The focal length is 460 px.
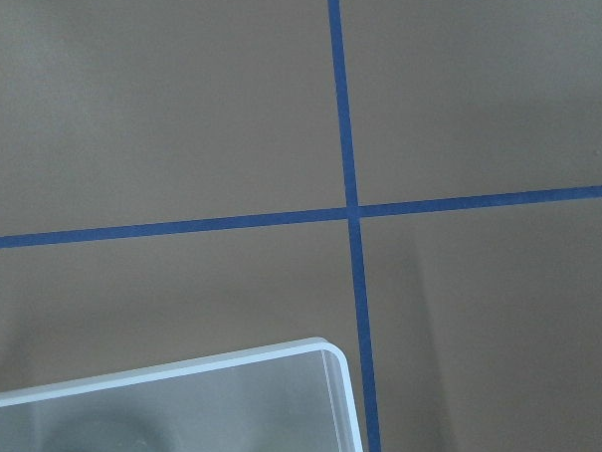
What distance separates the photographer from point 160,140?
1.317ft

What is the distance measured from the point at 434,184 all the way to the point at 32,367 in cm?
36.8

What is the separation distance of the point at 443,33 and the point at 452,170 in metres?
0.121

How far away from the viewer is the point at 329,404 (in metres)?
0.372

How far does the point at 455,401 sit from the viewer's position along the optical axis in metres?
0.368

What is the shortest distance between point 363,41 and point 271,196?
158 millimetres

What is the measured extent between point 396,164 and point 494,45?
5.32 inches

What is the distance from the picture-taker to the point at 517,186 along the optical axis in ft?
1.258

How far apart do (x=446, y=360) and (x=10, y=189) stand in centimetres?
39.6

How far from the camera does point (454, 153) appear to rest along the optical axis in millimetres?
389

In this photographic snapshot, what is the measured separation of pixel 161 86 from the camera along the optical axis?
1.334 feet

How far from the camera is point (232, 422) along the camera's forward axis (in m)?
0.373

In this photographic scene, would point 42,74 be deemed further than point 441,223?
Yes

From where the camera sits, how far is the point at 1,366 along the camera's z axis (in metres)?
0.387

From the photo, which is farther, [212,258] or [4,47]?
[4,47]

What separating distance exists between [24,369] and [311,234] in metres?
0.264

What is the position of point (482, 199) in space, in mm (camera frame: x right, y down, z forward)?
(151, -22, 384)

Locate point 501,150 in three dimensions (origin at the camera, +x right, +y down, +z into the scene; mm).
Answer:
(169, -63, 387)

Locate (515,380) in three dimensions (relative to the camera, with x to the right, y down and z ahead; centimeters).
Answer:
(17.2, 12.4, 36.7)

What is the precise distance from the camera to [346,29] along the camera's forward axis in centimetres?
40.4
